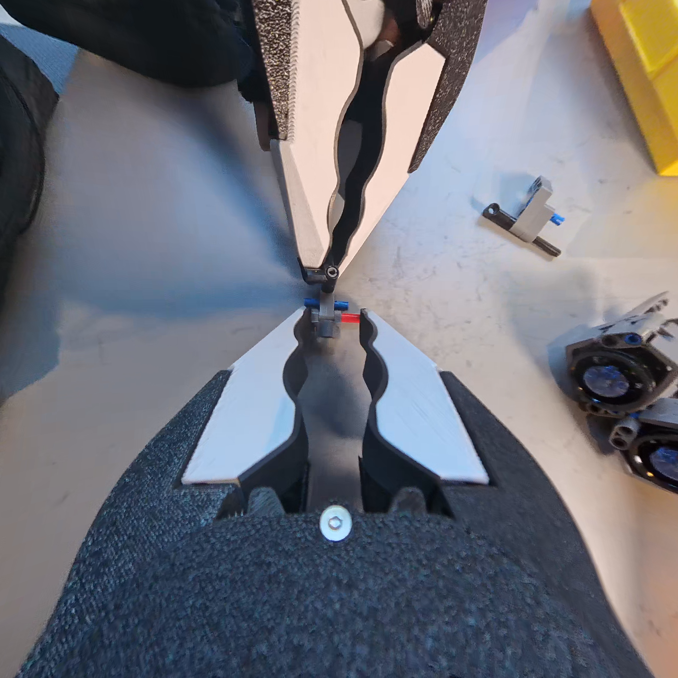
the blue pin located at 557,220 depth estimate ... 177 mm.
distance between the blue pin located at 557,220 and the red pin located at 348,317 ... 147 mm.
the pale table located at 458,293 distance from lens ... 170 mm.
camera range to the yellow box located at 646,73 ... 210 mm.
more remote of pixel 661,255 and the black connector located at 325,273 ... Pixel 661,255.
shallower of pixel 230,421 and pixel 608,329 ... Pixel 230,421.
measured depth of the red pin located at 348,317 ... 153 mm.
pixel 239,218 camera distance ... 168 mm.
